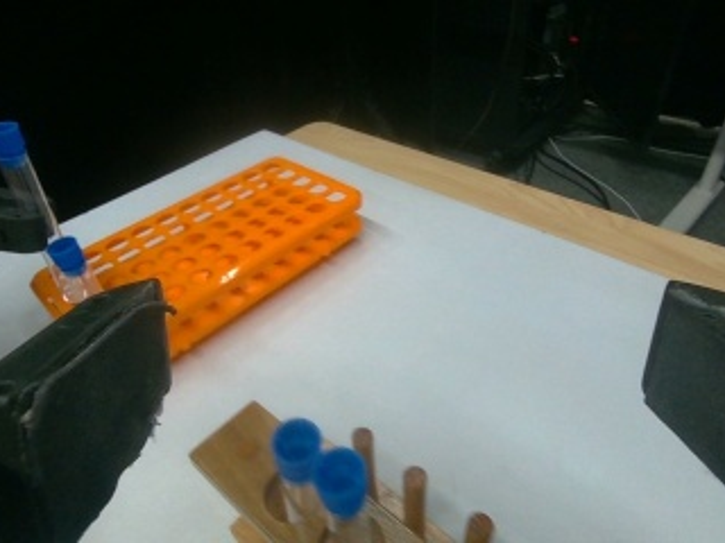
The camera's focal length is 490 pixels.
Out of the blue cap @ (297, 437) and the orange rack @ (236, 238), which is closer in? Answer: The blue cap.
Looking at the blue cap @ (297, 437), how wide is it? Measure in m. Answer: 0.014 m.
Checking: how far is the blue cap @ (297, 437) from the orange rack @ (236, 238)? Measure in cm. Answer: 25.7 cm.
